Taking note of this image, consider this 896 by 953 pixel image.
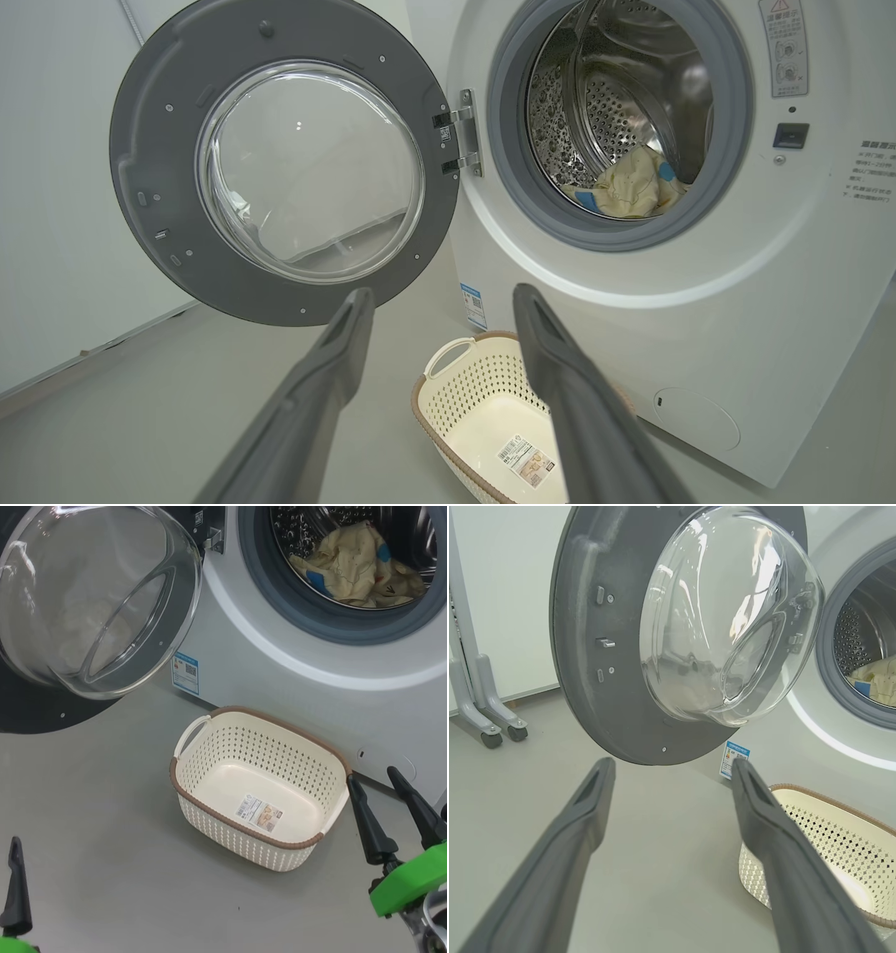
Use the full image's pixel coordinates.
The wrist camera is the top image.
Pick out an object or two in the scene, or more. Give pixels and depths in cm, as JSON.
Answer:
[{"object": "clothes", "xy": [632, 188], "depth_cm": 57.8}]

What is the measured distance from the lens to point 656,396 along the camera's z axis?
51.1 cm

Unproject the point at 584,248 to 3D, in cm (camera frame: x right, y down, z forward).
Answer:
(20.1, -0.4, 51.5)

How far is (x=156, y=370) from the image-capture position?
95.1 centimetres

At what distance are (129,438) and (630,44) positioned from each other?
1322 millimetres

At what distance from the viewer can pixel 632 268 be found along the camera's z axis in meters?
0.469

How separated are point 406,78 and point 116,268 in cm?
115.7

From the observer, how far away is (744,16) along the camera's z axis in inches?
10.87

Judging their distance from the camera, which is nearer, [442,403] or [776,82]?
[776,82]

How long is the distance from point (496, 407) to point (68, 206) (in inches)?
49.50

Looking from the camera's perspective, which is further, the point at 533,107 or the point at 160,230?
the point at 533,107

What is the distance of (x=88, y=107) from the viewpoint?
2.960 feet

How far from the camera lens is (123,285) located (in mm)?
1071

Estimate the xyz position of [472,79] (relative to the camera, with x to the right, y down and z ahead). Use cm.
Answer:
(3.8, -25.6, 52.3)

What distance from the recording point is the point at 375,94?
17.81 inches

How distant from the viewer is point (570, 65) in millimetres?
664

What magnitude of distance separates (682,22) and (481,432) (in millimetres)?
619

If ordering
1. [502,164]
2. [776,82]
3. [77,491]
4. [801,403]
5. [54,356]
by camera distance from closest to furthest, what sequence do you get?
[776,82], [801,403], [502,164], [77,491], [54,356]
